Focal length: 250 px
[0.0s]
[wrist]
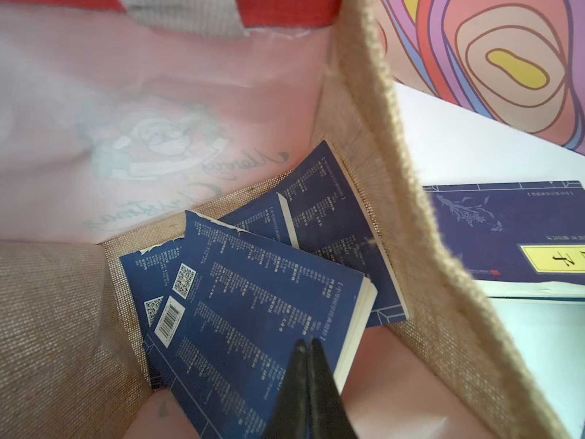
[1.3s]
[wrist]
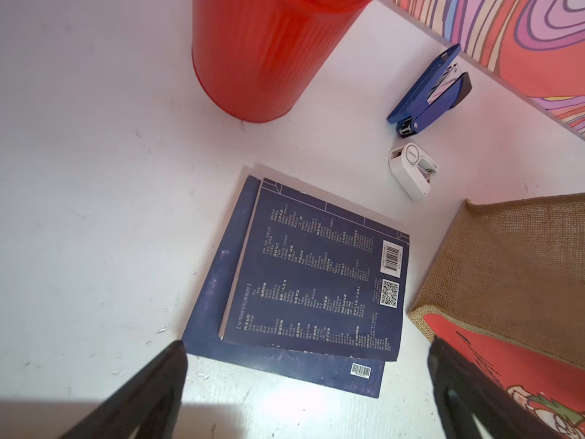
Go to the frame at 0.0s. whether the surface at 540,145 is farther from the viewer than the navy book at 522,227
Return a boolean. True
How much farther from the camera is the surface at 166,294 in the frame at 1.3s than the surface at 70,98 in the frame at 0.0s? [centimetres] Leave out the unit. 9.6
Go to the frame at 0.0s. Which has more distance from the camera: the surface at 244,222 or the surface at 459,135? surface at 459,135
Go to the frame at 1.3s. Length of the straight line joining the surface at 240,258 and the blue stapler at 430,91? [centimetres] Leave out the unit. 30.6
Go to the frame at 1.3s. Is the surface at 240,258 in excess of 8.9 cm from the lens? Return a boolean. True
